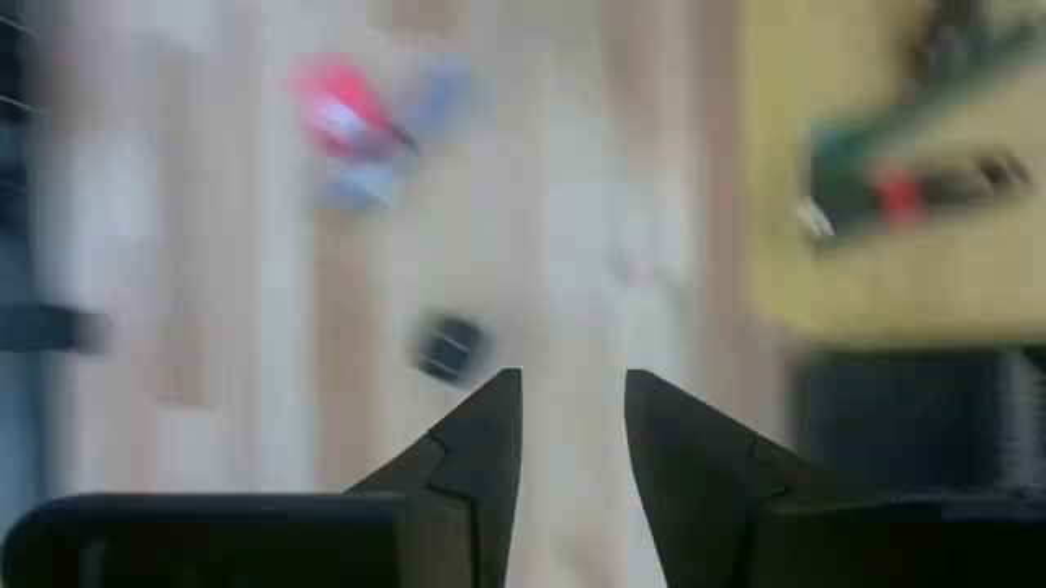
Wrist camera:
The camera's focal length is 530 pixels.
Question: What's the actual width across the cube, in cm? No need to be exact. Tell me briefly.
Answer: Best guess: 3 cm.

